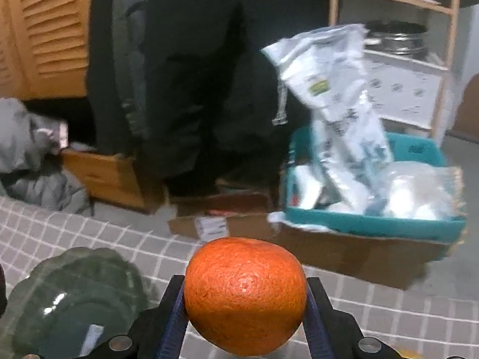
Query: Does the small orange seen at column 245, row 287 stretch wider than 4.1 in? Answer yes or no.
Result: no
